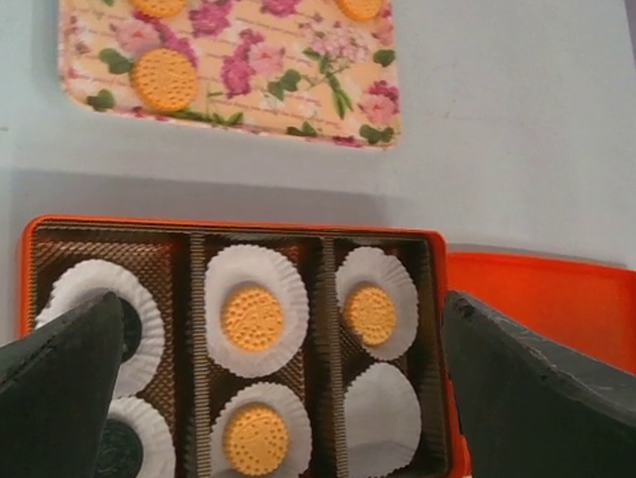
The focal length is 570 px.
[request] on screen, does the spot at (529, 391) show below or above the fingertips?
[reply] The spot at (529, 391) appears below the fingertips in the 2D image.
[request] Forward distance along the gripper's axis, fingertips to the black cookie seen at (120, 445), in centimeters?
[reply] About 5 centimeters.
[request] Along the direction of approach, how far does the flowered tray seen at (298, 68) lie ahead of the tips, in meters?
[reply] Estimated 0.35 meters.
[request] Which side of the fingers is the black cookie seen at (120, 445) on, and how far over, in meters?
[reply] 0.11 meters left, roughly.
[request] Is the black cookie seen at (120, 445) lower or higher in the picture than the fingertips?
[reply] In the picture, the black cookie seen at (120, 445) appears lower than the fingertips.
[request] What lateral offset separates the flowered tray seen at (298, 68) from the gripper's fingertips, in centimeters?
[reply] My estimate is 1 centimeter right.
